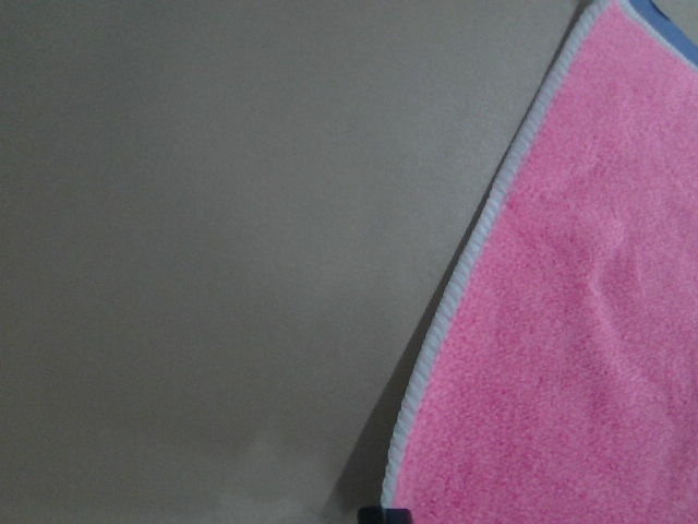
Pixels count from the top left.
* **distance the point at (497,122) to the point at (59,203) (mm):** 163
* **camera proximity the point at (497,122) vs the point at (146,469):** point at (146,469)
* **distance camera to the point at (59,203) (mm):** 157
